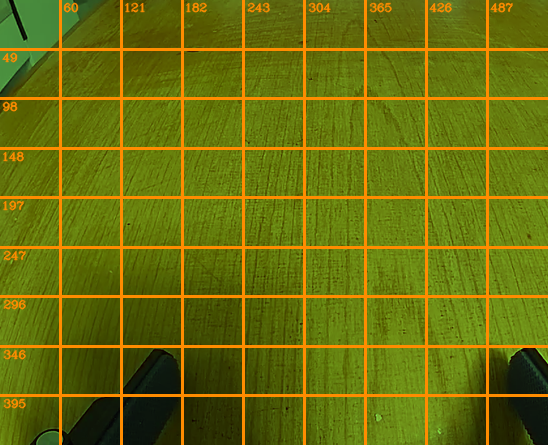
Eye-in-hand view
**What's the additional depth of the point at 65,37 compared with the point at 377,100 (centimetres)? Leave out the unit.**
15

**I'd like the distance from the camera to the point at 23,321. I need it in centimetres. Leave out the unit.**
14

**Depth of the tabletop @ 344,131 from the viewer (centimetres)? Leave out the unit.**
17

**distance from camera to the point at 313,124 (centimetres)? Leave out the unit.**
18

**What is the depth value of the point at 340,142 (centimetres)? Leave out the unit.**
17

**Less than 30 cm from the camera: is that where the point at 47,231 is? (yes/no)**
Yes

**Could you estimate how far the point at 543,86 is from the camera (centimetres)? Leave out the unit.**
18

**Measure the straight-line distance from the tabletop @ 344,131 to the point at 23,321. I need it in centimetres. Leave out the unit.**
16

